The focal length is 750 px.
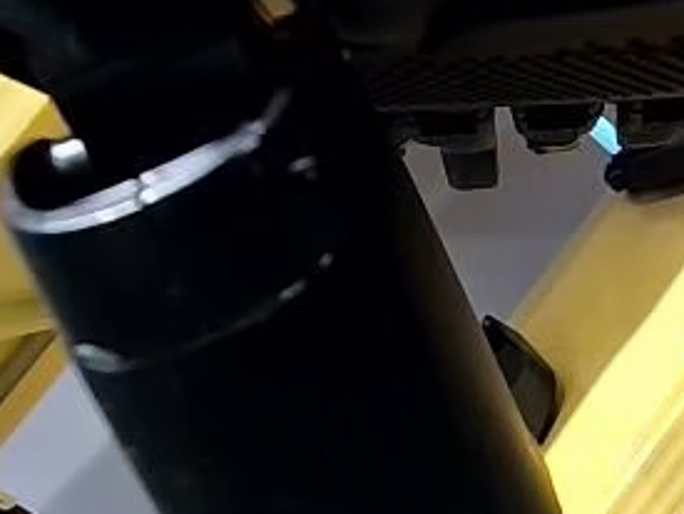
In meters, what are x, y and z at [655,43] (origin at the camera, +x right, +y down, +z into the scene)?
(0.027, -0.019, 0.064)

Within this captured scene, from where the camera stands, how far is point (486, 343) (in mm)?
71

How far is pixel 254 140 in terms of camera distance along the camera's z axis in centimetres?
5.6

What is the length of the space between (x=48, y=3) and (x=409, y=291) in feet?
0.111

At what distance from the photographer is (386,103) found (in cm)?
7.6

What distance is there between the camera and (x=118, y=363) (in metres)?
0.062

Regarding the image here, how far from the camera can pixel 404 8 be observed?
0.060 meters

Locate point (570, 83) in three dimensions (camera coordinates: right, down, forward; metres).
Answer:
(0.022, -0.017, 0.071)

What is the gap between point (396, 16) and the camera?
2.41 inches

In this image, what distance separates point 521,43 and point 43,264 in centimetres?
4.2

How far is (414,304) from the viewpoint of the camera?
0.061m

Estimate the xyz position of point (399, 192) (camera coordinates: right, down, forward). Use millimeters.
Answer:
(5, -5, 61)

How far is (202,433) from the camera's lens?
61 millimetres

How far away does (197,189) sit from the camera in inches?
2.23
